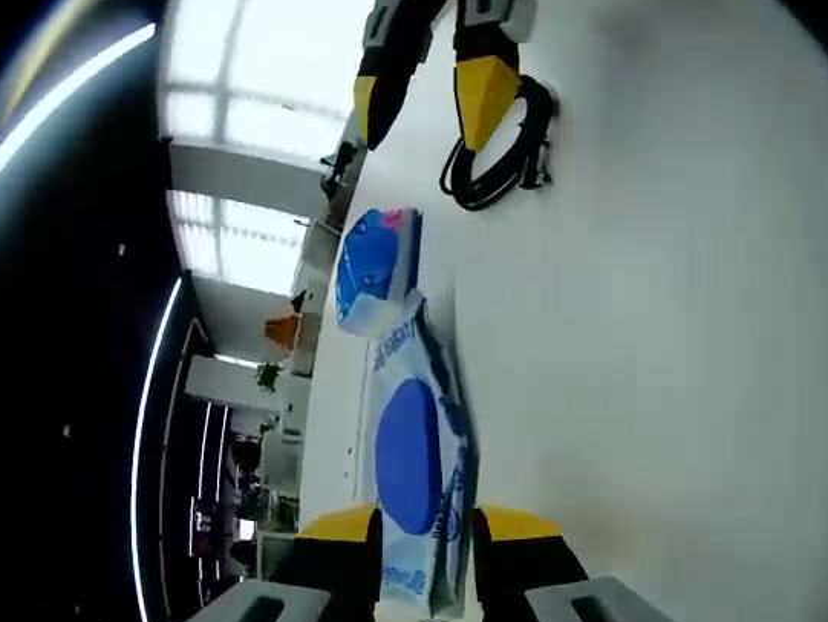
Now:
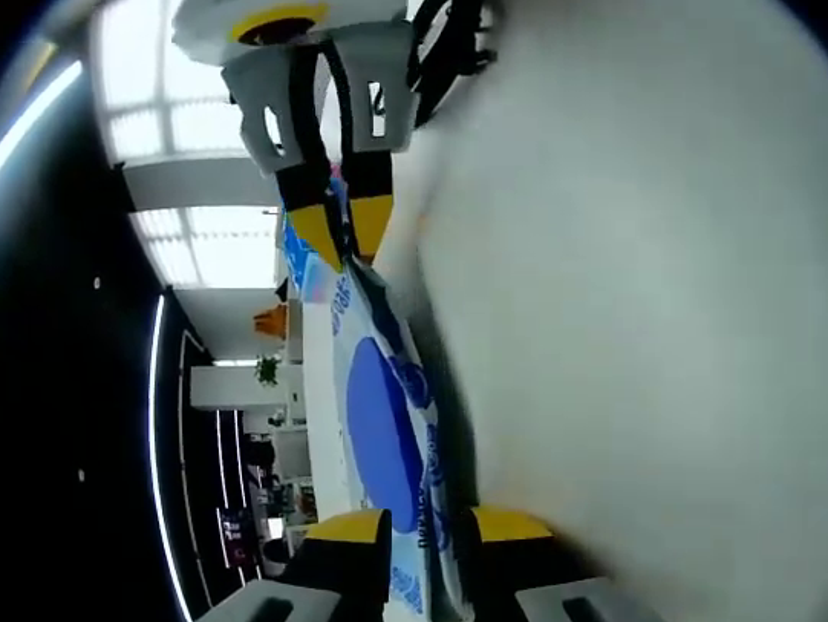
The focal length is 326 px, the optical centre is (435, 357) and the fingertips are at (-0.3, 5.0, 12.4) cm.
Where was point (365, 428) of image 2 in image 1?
[393, 449]
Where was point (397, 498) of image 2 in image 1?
[413, 508]
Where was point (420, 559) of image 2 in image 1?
[428, 550]
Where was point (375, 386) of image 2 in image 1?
[414, 417]
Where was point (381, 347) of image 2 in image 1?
[434, 390]
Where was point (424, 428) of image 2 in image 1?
[455, 449]
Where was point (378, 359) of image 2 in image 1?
[420, 398]
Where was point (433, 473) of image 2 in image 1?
[458, 481]
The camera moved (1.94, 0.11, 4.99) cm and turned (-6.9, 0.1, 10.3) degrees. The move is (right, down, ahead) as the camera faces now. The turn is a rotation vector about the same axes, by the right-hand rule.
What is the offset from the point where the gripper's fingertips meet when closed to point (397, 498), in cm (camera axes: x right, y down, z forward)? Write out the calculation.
Match in image 1: (413, 508)
Lens distortion: too large to triangulate
Estimated depth ≈ 16.2 cm
Right of the camera ≈ -2.1 cm
Down from the camera ≈ 7.6 cm
From the fingertips = (right, down, depth) − fingertips = (-2.1, 7.6, 16.2) − (-0.3, 5.0, 12.4) = (-1.8, 2.6, 3.8) cm
Is that point where the fingertips would close? no
